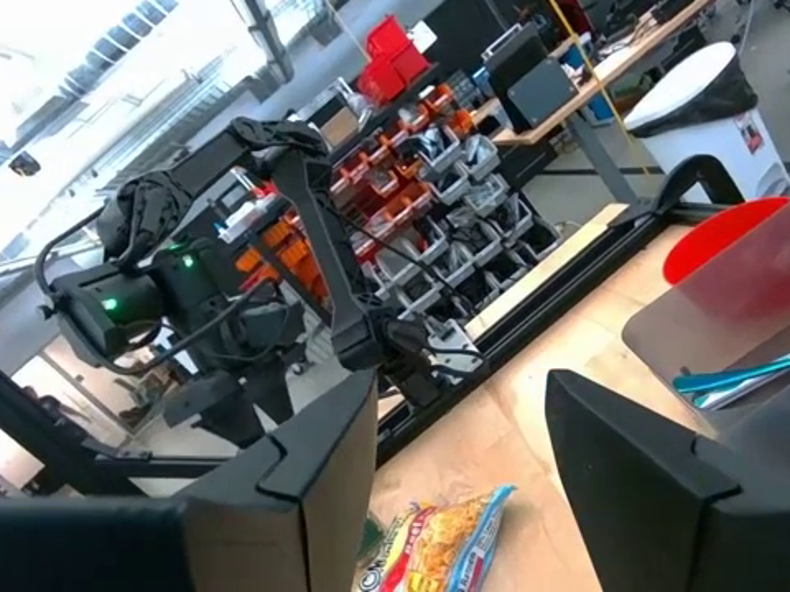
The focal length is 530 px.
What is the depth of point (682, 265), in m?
0.483
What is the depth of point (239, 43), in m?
4.308
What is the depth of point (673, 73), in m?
2.092
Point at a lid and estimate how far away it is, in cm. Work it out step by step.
Position in the image: (697, 71)
Opposite edges: (632, 129), (728, 43)
Size in pixels = √((728 − 632)² + (129 − 43)²) = 129 px
Real size ≈ 48.1 cm
Distance from the camera = focal length × real size / size in pixels = 530 × 48.1 / 129 = 197.6 cm
